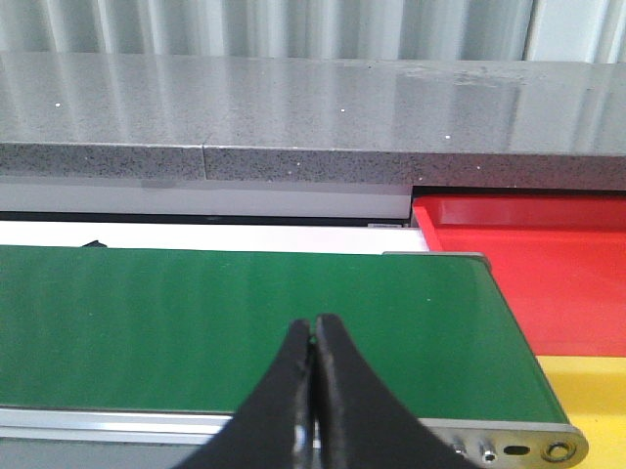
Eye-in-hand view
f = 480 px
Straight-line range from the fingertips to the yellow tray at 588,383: 27.2 centimeters.
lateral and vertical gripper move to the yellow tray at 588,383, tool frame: 17.4 centimeters to the right, 13.5 centimeters down.
